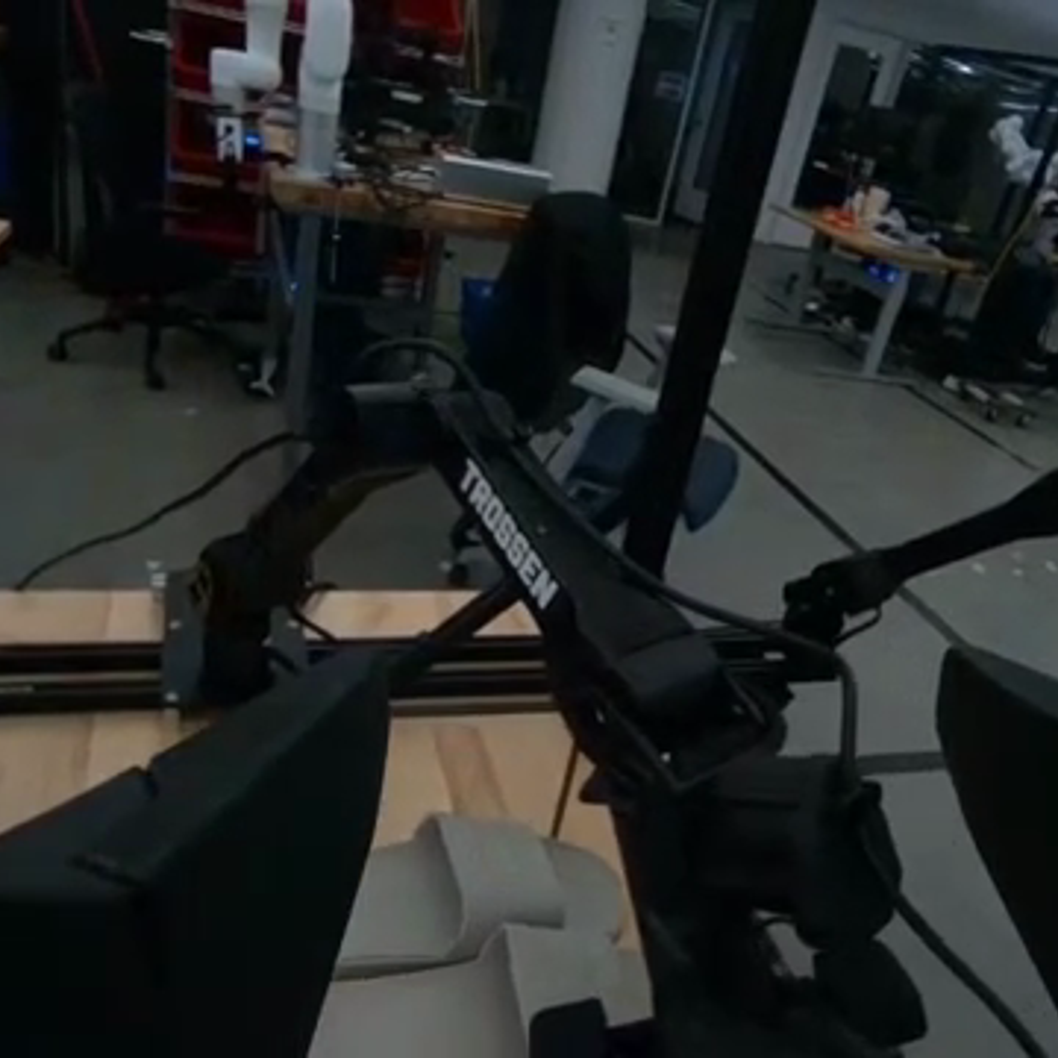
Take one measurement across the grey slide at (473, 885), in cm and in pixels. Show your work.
True size: about 8.3 cm
Endpoints: (464, 817), (482, 951)
Size in pixels = sqrt((482 - 464)^2 + (951 - 817)^2) = 135 px
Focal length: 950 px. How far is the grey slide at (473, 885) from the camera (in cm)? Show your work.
Distance = focal length * true size / size in pixels = 950 * 8.3 / 135 = 58.4 cm
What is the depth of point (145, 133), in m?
3.92
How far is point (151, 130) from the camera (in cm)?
392.8
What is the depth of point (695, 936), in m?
0.43
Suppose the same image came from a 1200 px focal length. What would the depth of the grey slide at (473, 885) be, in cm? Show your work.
Distance = focal length * true size / size in pixels = 1200 * 8.3 / 135 = 73.8 cm
